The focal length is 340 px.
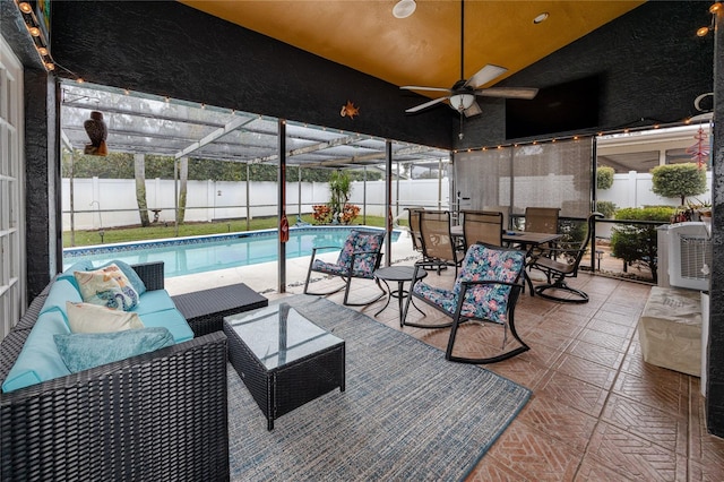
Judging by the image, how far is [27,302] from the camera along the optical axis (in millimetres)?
2658

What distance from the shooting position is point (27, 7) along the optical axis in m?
1.87

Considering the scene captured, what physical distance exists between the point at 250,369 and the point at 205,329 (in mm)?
846

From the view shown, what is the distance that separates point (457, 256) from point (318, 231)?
7.45 m

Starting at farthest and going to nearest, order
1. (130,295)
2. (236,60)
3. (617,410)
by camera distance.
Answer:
(236,60) → (130,295) → (617,410)

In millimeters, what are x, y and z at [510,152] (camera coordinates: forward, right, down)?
(6316, 2788, -1664)

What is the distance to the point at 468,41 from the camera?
16.2ft

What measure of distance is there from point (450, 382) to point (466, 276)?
47.3 inches

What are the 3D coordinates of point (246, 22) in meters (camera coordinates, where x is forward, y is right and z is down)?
(3.79, -1.30, -2.46)

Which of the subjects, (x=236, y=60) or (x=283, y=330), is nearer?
(x=283, y=330)

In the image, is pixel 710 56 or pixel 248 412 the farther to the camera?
pixel 710 56

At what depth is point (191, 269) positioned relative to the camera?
254 inches

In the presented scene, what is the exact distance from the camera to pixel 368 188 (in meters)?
14.0

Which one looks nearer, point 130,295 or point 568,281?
point 130,295

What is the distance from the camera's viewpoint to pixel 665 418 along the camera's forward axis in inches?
79.4

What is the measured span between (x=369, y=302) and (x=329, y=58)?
3.45 meters

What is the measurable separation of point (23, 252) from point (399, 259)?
538cm

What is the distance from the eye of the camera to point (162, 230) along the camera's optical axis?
10578 mm

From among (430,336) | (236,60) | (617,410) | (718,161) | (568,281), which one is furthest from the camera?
(568,281)

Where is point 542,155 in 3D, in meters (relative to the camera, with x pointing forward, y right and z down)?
(5.92, 3.17, -1.50)

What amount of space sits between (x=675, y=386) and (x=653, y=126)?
393 centimetres

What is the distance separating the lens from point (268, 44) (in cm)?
411

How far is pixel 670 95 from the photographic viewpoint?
4.48 meters
